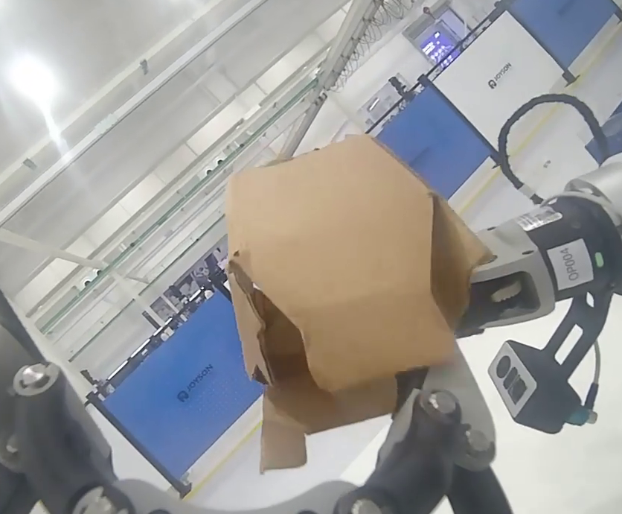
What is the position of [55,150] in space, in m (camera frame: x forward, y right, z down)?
(4.143, -3.301, -1.422)

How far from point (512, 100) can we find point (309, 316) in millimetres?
4667

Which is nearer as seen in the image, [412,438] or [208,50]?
[412,438]

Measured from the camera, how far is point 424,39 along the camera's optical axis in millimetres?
6088

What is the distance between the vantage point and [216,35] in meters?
4.88

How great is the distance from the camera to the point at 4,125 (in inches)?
135.86

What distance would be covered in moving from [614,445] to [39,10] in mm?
4765

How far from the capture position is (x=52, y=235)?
4.87m

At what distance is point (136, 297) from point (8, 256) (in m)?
2.02

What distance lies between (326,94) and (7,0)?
4838 millimetres

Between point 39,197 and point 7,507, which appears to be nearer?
point 7,507

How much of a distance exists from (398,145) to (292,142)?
3.34 metres

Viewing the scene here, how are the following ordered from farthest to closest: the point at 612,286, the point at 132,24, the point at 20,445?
the point at 132,24 → the point at 612,286 → the point at 20,445

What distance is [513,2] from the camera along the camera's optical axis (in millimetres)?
4151

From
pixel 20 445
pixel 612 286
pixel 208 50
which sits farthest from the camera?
pixel 208 50

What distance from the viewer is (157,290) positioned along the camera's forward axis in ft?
18.89

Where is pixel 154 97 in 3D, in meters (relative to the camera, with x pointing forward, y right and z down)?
(4.898, -2.224, -2.306)

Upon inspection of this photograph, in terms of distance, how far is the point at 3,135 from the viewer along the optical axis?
350.0 centimetres

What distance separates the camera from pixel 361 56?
20.731ft

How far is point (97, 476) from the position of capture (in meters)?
0.06

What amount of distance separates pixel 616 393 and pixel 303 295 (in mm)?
495

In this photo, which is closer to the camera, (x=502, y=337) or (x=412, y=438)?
(x=412, y=438)

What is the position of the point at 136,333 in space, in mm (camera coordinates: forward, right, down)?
(5565, -2933, 1288)
